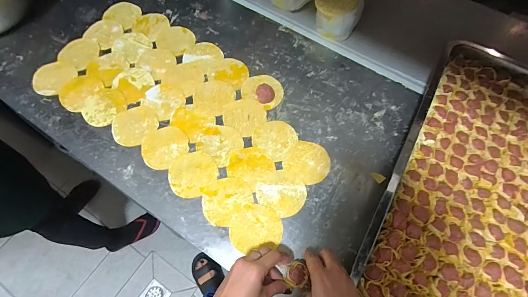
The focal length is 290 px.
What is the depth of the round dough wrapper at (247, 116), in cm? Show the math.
Opposite edges: (222, 118), (266, 118)
Actual size ≈ 8.6 cm
Size in the image = 266 - 222 = 44 px
Depth = focal length * actual size / size in the image = 290 * 8.6 / 44 = 56.7 cm
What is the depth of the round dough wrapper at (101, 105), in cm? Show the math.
Opposite edges: (87, 123), (119, 90)
Actual size ≈ 8.9 cm
Size in the image = sqrt((119 - 87)^2 + (123 - 90)^2) = 46 px
Depth = focal length * actual size / size in the image = 290 * 8.9 / 46 = 56.1 cm
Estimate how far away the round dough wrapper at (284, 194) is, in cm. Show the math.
Opposite edges: (258, 181), (301, 208)
Actual size ≈ 8.8 cm
Size in the image = sqrt((301 - 258)^2 + (208 - 181)^2) = 51 px
Depth = focal length * actual size / size in the image = 290 * 8.8 / 51 = 50.0 cm
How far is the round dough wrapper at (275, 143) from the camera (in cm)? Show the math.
Opposite edges: (254, 131), (285, 156)
Actual size ≈ 7.4 cm
Size in the image = sqrt((285 - 254)^2 + (156 - 131)^2) = 40 px
Depth = focal length * actual size / size in the image = 290 * 7.4 / 40 = 53.6 cm
